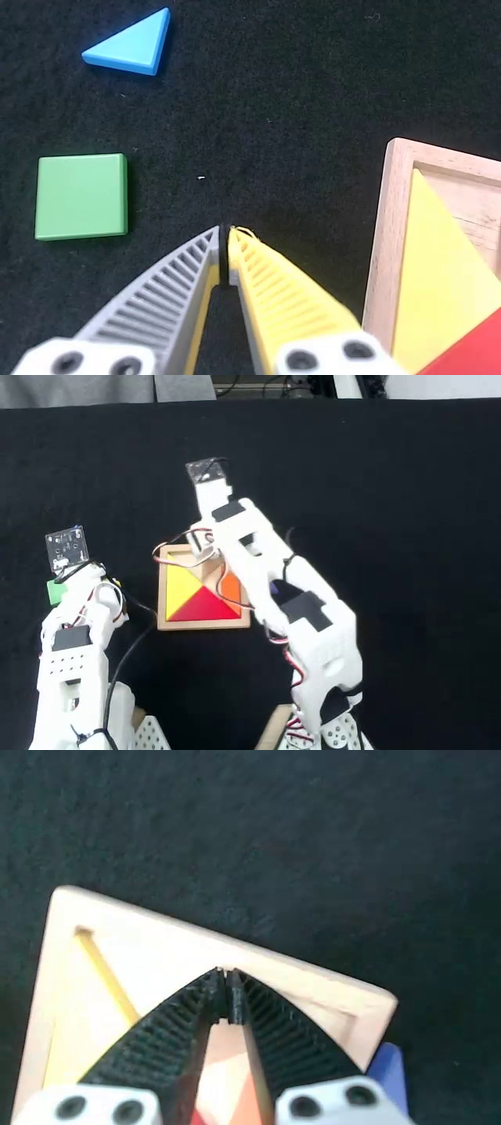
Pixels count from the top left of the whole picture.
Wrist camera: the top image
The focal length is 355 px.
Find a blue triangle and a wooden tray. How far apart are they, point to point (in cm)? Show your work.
Blue triangle: pixel (134, 46), depth ≈ 17.1 cm
Wooden tray: pixel (389, 235), depth ≈ 16.3 cm
Offset across the image ≈ 14.9 cm
Depth offset = 17.1 − 16.3 = 0.8 cm
Distance = √(offset across the image² + depth offset²) = √(14.9² + 0.8²) = 14.9 cm
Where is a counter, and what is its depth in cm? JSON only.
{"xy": [297, 93], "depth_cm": 17.7}
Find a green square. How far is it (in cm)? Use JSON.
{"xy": [82, 196], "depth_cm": 15.1}
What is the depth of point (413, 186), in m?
0.169
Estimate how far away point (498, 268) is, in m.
0.162
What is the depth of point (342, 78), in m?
0.181
